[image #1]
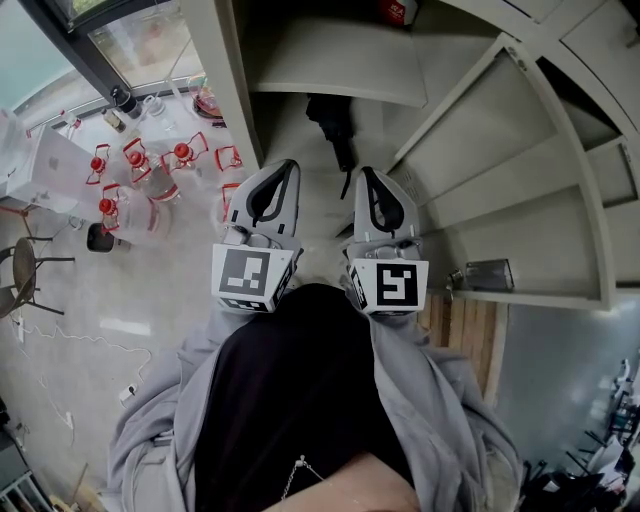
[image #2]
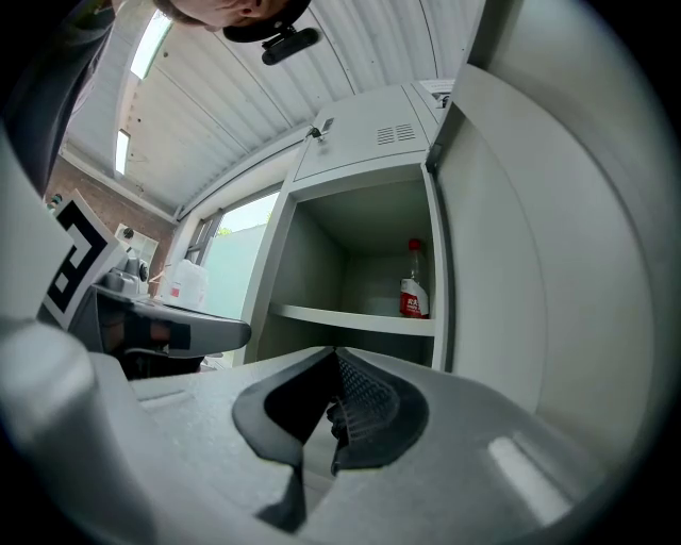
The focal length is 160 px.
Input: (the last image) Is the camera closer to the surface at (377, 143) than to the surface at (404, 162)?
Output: No
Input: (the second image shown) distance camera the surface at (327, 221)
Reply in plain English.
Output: It's 0.405 m away.
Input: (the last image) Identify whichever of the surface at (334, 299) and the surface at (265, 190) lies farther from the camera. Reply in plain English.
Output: My answer is the surface at (265, 190).
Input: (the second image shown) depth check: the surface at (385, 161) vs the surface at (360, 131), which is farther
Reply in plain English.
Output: The surface at (360, 131) is farther.
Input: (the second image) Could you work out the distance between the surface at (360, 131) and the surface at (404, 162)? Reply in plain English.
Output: Estimated: 0.161 m.
